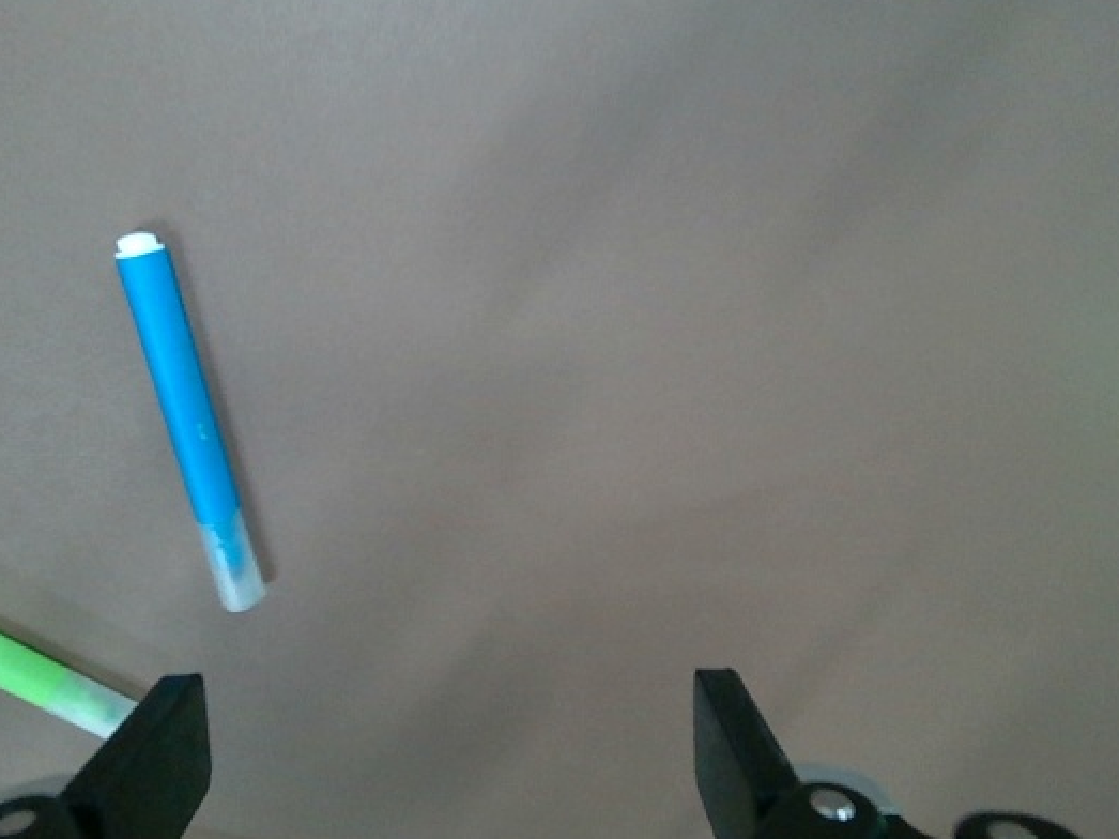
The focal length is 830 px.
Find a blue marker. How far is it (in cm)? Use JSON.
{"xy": [142, 257], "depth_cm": 25.5}
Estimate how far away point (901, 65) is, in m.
0.291
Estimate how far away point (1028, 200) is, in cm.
31.2
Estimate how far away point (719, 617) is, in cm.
33.7
